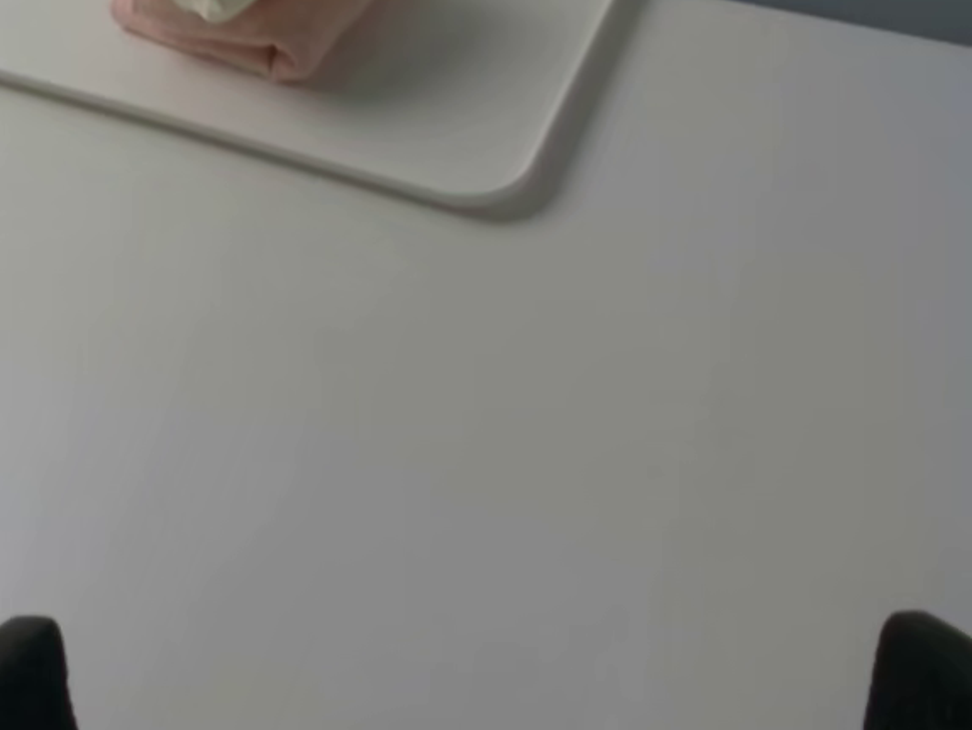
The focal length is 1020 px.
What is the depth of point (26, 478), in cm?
42.6
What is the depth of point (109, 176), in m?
0.526
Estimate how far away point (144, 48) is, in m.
0.586
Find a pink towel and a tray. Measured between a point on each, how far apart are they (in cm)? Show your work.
Pink towel: at (281, 38), depth ≈ 54.6 cm
Tray: at (436, 105), depth ≈ 55.6 cm
Difference across the image ≈ 8.8 cm
Depth difference = 55.6 - 54.6 = 1.0 cm
Total distance = √(difference across the image² + depth difference²) = √(8.8² + 1.0²) = 8.9 cm
